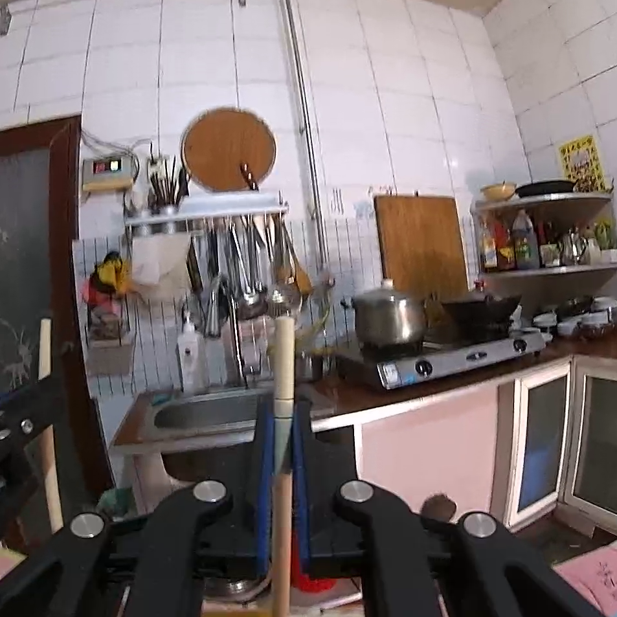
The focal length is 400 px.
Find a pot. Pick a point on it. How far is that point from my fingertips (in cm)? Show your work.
Where the fingertips would meet: pixel (283, 420), depth ≈ 12.9 cm
Pot: pixel (388, 318), depth ≈ 120.2 cm
Forward = object depth - fingertip depth = 120.2 - 12.9 = 107.3 cm
Right of the fingertips ≈ 33.3 cm
Down from the fingertips ≈ -0.9 cm
Straight-line distance = √(forward² + right² + down²) = √(107.3² + 33.3² + (-0.9)²) = 112.4 cm
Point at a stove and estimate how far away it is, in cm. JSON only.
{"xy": [377, 368], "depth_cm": 109.3}
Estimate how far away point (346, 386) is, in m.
1.249
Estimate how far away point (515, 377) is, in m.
1.098
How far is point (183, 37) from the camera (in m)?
1.426
